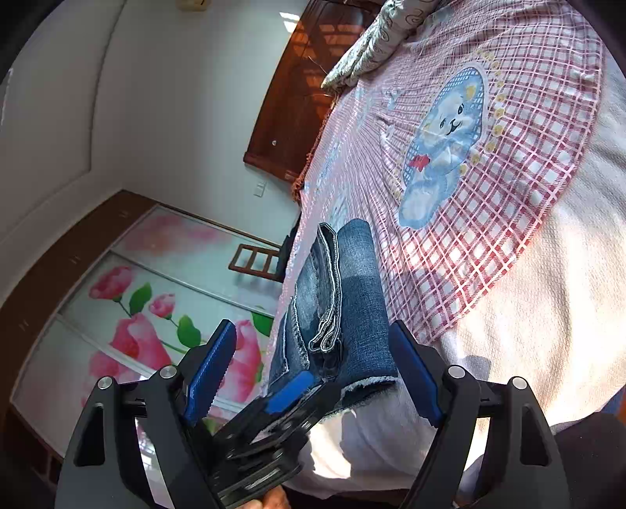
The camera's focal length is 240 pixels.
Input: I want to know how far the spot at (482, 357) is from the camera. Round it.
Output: 0.1 m
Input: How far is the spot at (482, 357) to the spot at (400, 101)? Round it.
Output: 0.4 m
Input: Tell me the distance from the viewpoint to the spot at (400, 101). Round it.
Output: 0.3 m
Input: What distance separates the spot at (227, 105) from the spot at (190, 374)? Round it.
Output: 2.3 m
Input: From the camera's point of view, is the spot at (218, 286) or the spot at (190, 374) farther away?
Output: The spot at (218, 286)
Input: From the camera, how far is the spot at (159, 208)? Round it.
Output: 2.3 m
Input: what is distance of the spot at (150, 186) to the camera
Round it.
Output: 2.2 m
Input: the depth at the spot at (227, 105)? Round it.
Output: 1.7 m
